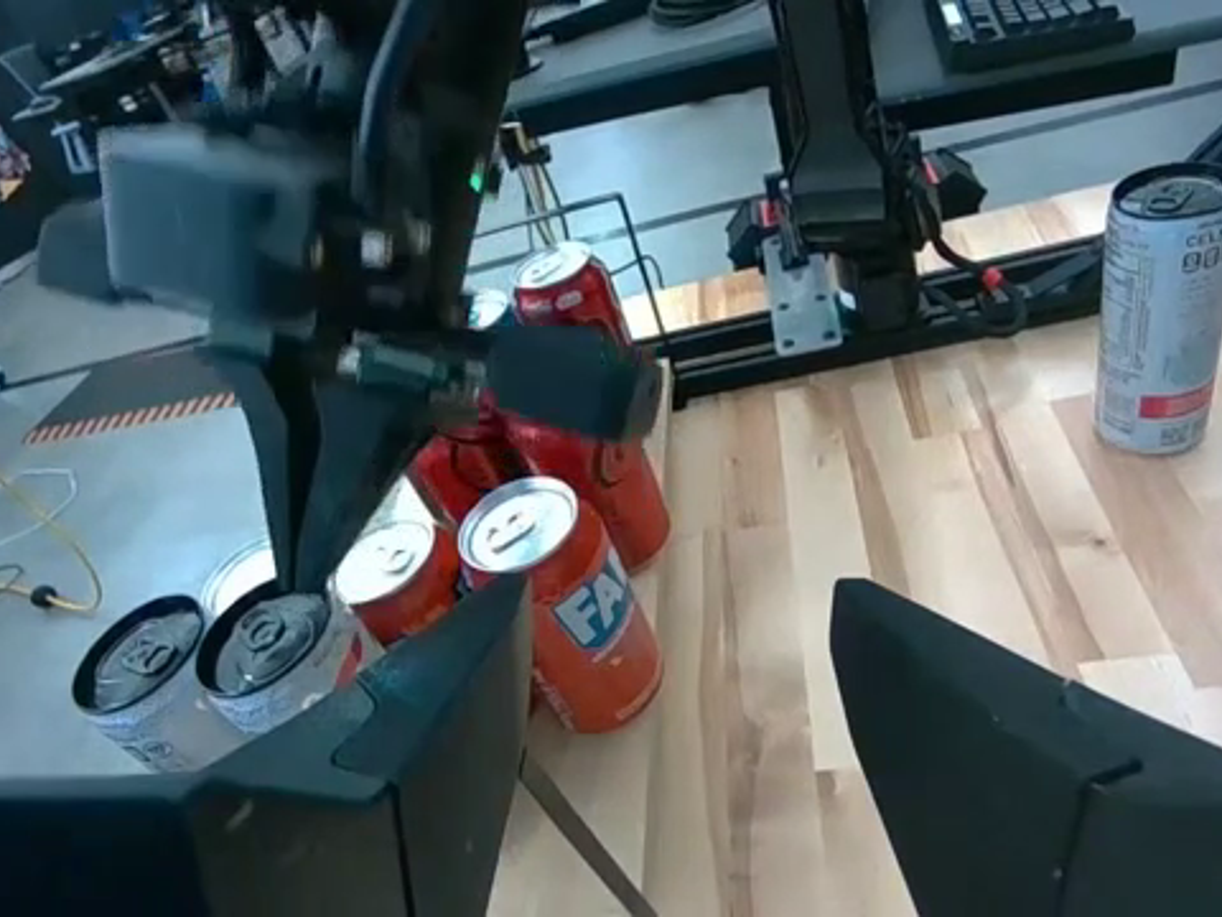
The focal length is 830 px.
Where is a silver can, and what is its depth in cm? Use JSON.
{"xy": [286, 648], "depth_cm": 29.4}
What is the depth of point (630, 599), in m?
0.376
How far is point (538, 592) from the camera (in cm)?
33.3
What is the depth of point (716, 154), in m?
3.127
